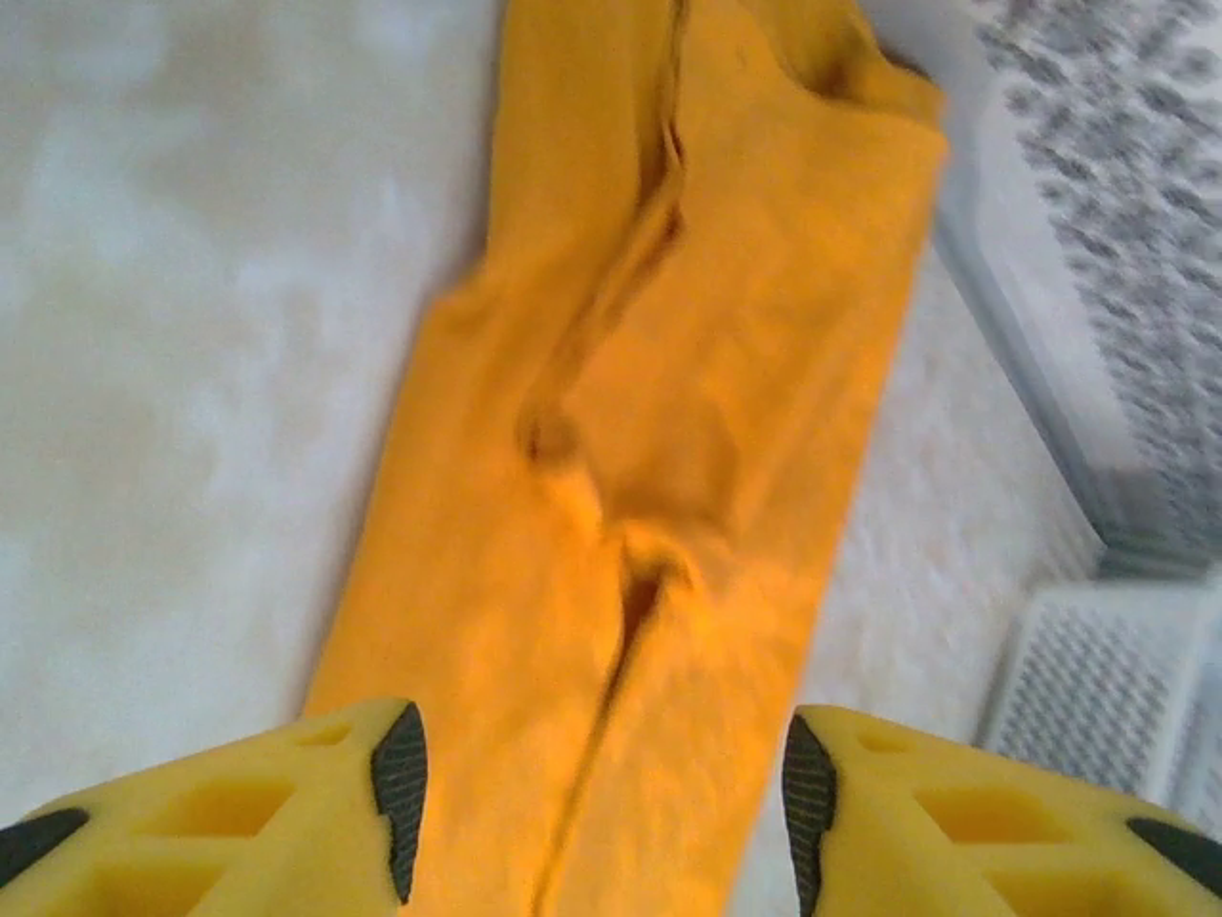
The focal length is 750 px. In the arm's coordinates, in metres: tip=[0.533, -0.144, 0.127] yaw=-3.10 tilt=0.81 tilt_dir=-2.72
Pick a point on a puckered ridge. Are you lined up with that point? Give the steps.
Puckered ridge: at (631, 574)
Where the gripper would land, going straight down: (269, 548)
Error right in the image ≈ 0.113 m
Error up in the image ≈ -0.030 m
Image right, in the arm's axes = (cos(yaw), sin(yaw)) = (cos(-3.10), sin(-3.10)) = (-0.999, -0.042)
Image up, in the arm's axes = (-sin(yaw), cos(yaw)) = (0.042, -0.999)
Move = error right × image right + error up × image up = 0.113 × (-0.999, -0.042) + (-0.030) × (0.042, -0.999) = (-0.114, 0.025) m
Goal = tip + move = (0.533, -0.144) + (-0.114, 0.025) = (0.419, -0.119) m
Length of the move = √((-0.114)² + 0.025²) = 0.117 m
Lined up (within 0.02 m)? 0.117 ≥ 0.02, so no
